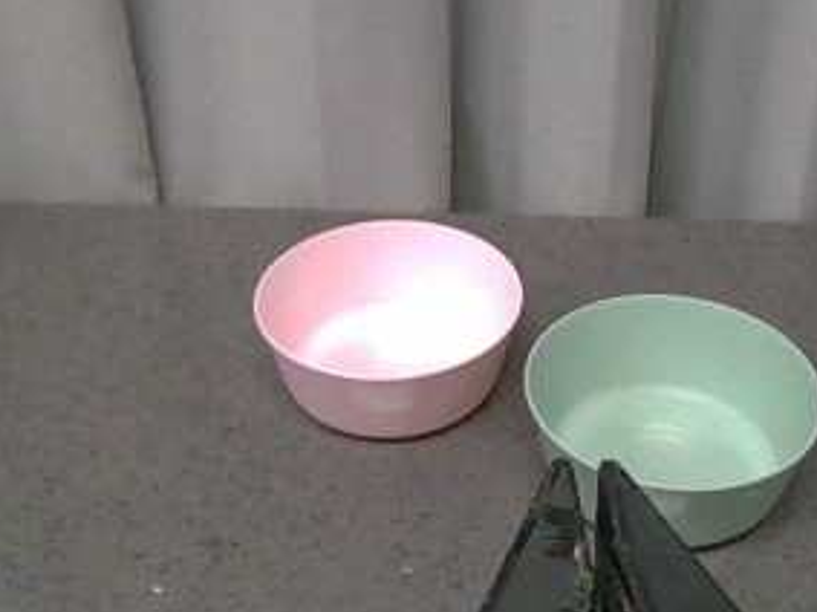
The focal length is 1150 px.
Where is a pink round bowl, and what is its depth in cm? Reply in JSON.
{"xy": [385, 318], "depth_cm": 56.7}
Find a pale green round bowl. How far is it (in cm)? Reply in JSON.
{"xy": [685, 391], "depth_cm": 51.4}
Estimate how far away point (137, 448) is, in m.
0.50
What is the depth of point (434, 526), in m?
0.46
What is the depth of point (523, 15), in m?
0.62
